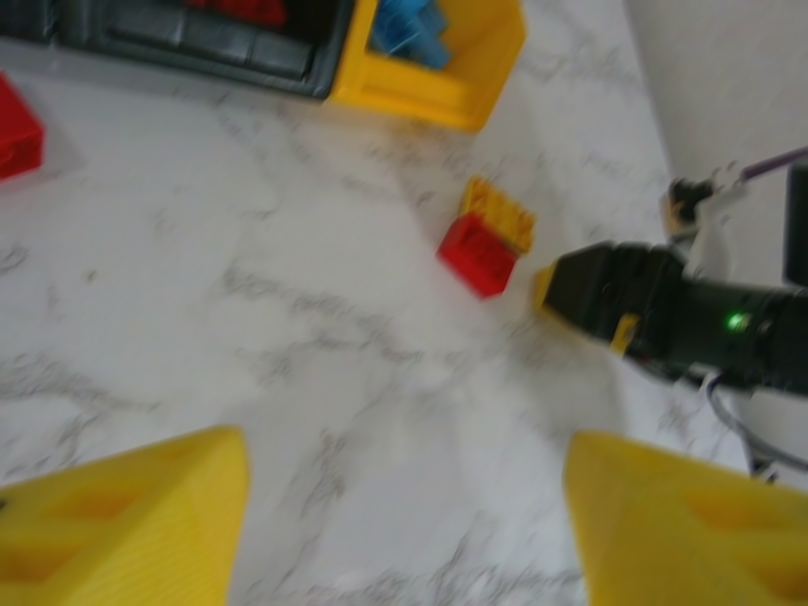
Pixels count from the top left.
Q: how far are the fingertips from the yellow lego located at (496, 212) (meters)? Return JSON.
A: {"result_m": 0.267}
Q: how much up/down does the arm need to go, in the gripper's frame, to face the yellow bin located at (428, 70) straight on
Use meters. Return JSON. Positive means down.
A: {"down_m": -0.046}
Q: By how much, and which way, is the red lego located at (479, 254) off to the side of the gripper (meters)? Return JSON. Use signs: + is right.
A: {"right_m": 0.045}
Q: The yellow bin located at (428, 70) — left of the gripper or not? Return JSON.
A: {"result": false}
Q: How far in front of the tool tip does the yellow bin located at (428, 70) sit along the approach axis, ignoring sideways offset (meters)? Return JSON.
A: {"result_m": 0.281}
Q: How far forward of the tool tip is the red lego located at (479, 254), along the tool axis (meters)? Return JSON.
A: {"result_m": 0.226}
